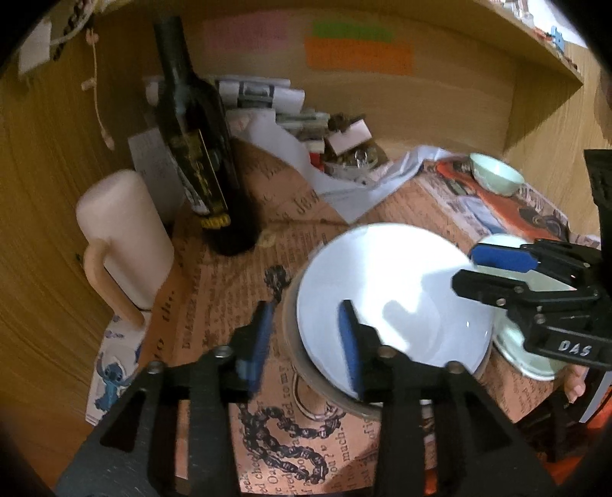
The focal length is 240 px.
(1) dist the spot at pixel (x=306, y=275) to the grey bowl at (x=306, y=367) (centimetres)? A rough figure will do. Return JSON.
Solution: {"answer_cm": 6}
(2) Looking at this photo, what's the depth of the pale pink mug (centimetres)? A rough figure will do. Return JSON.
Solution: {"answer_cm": 15}
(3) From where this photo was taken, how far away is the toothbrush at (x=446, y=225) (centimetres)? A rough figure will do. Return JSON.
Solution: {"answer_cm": null}
